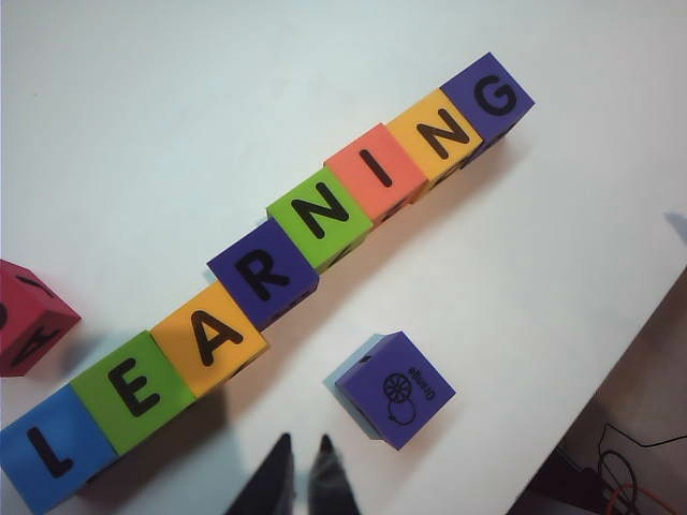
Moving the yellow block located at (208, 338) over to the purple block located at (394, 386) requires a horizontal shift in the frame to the right.
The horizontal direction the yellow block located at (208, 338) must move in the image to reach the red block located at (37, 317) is left.
